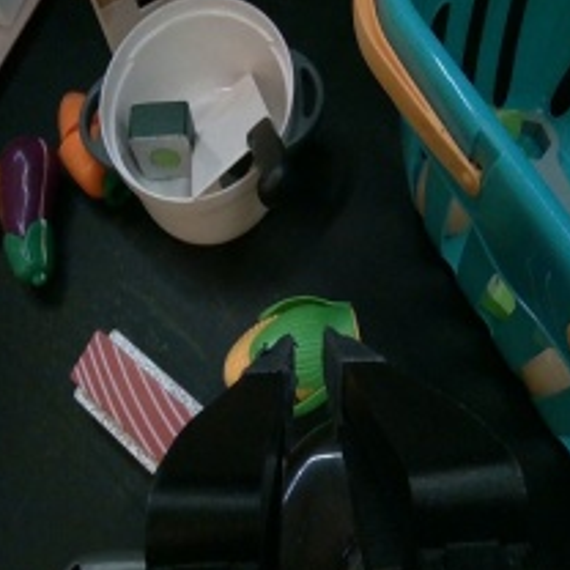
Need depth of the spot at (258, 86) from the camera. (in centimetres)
Around 30.0 centimetres

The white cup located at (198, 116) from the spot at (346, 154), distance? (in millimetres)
Around 106 millimetres

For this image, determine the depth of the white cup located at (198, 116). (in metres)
Around 0.304 metres

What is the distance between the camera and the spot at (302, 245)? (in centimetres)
Around 28.7 centimetres

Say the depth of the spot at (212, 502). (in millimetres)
Around 70 millimetres

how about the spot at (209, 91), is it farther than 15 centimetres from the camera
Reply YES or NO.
YES

